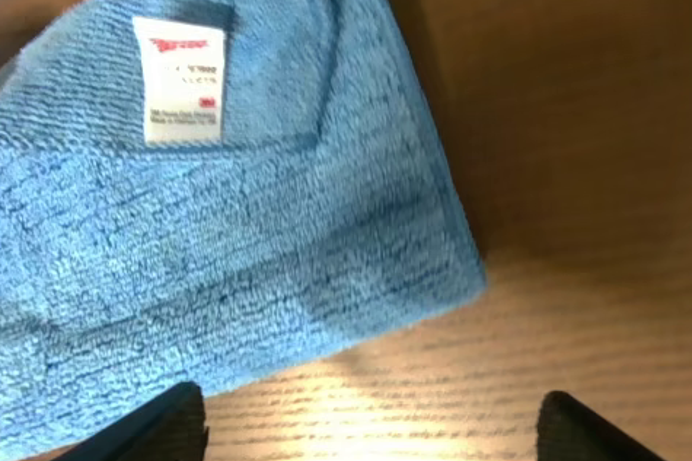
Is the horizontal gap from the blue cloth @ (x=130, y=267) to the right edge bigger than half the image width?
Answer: yes
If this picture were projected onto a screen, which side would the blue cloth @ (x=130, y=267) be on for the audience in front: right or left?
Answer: left
